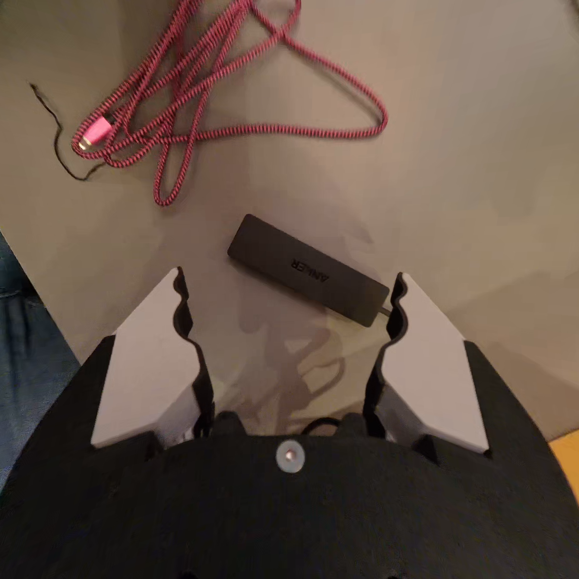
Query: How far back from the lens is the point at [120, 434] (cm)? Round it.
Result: about 6 centimetres
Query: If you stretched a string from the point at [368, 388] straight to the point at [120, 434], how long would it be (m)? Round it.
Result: about 0.15 metres
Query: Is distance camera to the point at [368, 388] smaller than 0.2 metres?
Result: yes
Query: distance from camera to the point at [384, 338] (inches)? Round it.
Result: about 7 inches
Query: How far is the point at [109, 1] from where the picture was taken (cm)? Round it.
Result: about 16 centimetres
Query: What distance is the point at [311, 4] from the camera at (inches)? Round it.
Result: about 6 inches
